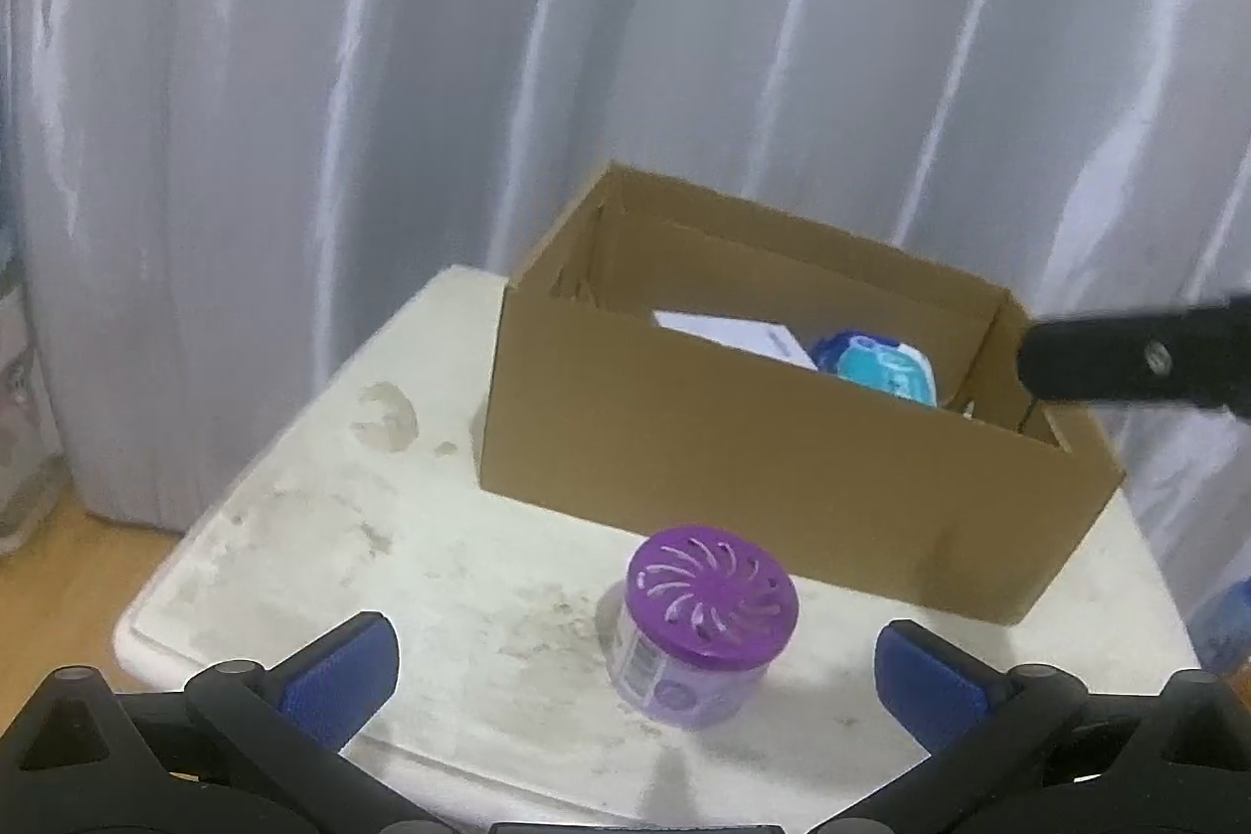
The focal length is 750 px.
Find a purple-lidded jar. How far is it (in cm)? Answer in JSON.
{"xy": [709, 612], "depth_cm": 25.5}
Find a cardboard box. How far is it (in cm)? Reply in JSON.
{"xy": [621, 419], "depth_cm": 30.9}
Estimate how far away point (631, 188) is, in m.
0.460
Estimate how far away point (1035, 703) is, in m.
0.080
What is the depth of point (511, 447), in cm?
32.7
